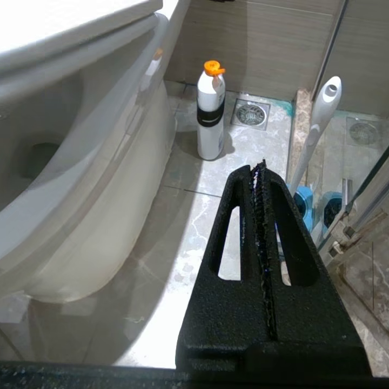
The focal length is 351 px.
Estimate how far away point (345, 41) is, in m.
0.783
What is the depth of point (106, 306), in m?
0.710
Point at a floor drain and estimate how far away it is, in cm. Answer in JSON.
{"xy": [252, 114], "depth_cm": 99.2}
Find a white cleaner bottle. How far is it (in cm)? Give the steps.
Position in the image: (210, 110)
Edges: (196, 110), (224, 110)
Apparent span = 224 - 196 = 28 px
Real span ~ 6.1 cm
Depth = focal length * real span / apparent span = 351 * 6.1 / 28 = 76.5 cm
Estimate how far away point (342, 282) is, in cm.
73.3
